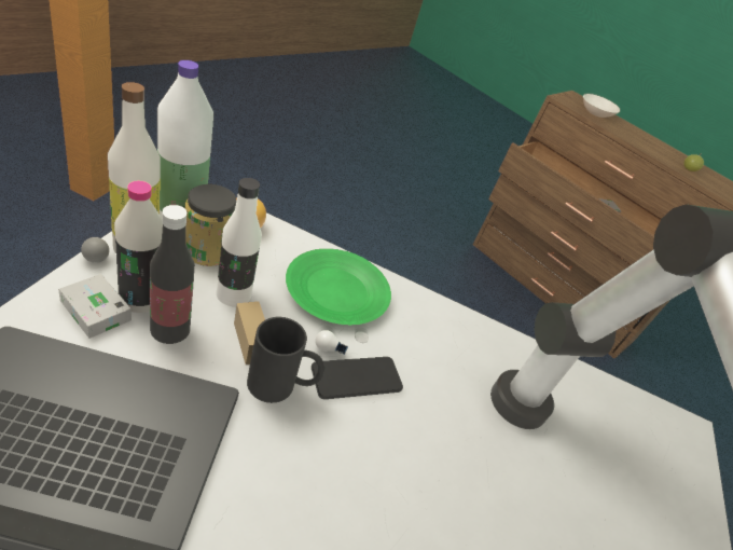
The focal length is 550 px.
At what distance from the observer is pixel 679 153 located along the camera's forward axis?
2.132 meters

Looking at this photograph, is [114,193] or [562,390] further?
[562,390]

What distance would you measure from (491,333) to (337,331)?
0.989ft

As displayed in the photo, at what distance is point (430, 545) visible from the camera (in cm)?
71.4

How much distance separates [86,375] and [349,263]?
50.3cm

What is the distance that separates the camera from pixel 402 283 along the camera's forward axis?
108.4 centimetres

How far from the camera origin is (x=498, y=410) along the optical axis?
89.9 cm

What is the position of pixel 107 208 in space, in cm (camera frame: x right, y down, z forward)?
(-107.9, -27.6, 225.7)

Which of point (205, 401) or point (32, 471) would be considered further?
point (205, 401)

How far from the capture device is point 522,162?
2.234m

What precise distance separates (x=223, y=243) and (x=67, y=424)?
0.328m

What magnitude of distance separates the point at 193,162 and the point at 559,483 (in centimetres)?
78.0

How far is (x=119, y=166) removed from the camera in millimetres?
820

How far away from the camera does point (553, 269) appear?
2457 mm

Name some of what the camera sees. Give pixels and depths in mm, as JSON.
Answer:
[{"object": "mug", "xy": [279, 369], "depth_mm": 754}, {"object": "bottle", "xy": [137, 246], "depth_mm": 774}, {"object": "jar", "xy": [207, 221], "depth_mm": 905}]

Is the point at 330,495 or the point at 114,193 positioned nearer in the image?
the point at 330,495

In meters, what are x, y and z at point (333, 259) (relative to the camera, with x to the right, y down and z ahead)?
(-0.064, -0.030, 1.065)

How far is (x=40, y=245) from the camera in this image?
6.619 ft
